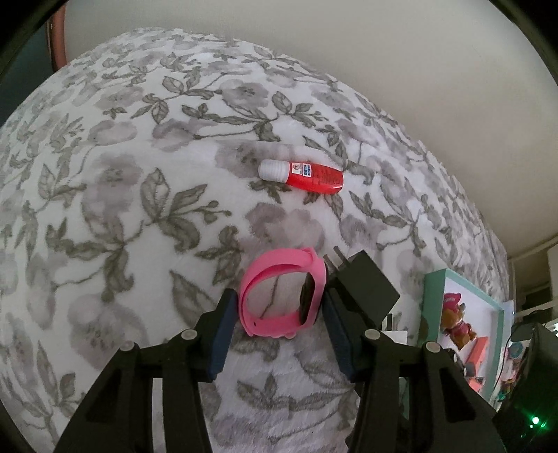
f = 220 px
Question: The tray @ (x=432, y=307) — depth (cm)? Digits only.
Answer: 17.0

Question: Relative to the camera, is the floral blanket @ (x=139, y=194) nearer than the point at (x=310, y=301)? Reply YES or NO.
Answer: NO.

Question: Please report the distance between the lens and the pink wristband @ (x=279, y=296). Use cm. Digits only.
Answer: 14.9

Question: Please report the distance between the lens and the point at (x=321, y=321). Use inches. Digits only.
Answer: 6.0

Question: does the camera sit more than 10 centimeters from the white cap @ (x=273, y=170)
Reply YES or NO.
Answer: YES.

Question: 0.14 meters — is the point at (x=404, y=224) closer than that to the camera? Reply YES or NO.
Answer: NO.

